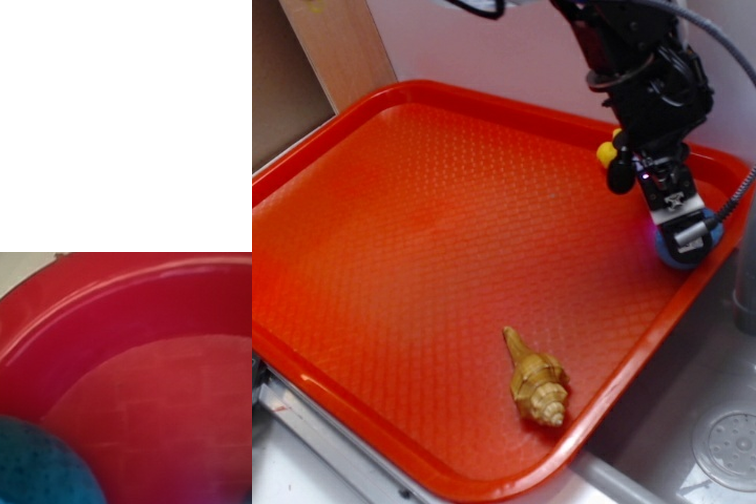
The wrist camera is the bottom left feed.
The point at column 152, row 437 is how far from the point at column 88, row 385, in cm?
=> About 1.8 cm.
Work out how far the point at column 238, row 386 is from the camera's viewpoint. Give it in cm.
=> Looks like 8.2 cm.
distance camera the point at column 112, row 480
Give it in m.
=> That's 0.080 m.
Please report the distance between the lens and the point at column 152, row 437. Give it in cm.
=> Approximately 8.1 cm.
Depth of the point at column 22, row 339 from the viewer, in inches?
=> 2.8 in from the camera.
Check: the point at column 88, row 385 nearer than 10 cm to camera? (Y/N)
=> Y
